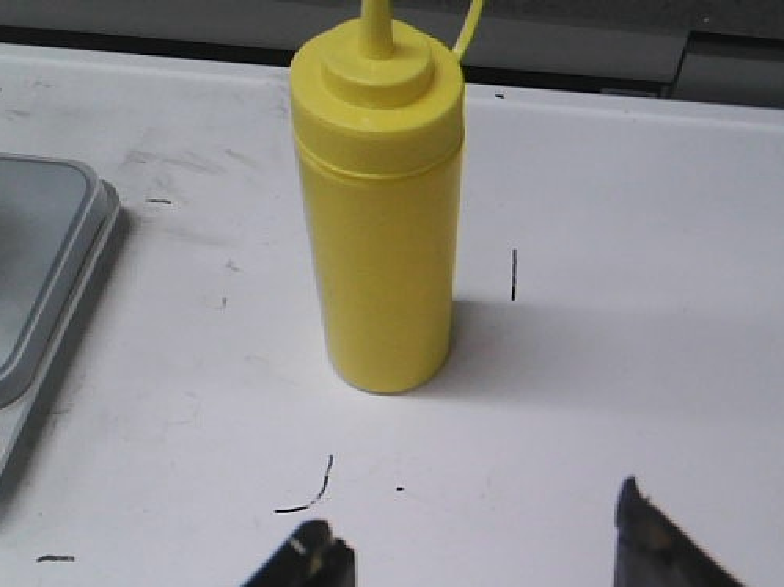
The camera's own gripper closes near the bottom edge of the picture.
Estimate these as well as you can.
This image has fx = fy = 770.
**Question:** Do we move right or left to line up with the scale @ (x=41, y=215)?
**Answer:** left

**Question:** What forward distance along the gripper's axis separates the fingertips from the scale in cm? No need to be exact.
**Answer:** 29 centimetres

